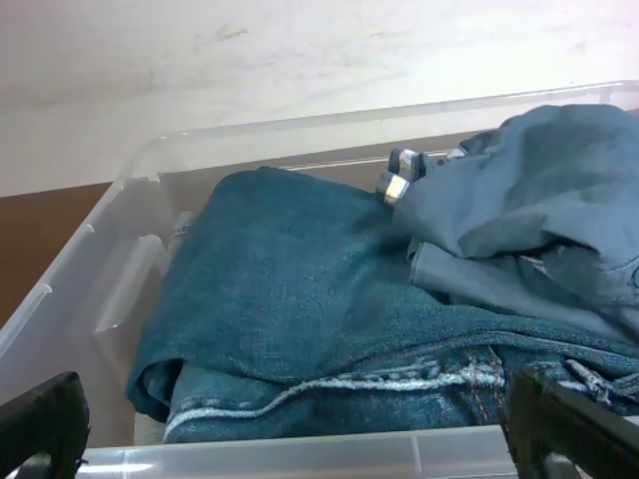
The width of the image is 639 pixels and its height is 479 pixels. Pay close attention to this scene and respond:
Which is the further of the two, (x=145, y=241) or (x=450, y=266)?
(x=145, y=241)

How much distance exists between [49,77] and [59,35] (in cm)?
5.7

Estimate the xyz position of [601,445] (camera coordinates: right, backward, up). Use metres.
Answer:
(0.044, -0.068, -0.032)

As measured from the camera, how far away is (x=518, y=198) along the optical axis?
0.758 ft

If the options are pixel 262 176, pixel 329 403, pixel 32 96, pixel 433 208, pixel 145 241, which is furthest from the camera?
pixel 32 96

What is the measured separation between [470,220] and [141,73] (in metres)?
0.49

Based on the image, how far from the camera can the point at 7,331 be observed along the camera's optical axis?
174 millimetres

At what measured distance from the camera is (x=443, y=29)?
0.55m

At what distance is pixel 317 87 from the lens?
0.57 meters

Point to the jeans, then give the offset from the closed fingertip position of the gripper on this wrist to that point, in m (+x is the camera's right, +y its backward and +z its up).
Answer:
[298,306], offset (-0.006, -0.125, 0.000)

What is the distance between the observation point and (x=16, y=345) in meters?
0.17

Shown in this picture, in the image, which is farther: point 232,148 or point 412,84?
point 412,84

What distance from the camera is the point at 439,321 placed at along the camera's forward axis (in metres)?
0.19

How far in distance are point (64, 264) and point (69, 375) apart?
143 millimetres

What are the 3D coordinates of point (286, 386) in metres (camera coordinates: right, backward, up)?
(-0.014, -0.181, -0.062)

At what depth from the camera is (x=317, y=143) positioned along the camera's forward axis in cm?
34.6

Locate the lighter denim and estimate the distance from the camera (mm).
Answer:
(565,200), 208 mm

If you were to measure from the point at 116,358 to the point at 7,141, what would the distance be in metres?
0.53

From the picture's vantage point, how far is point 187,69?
1.792 ft
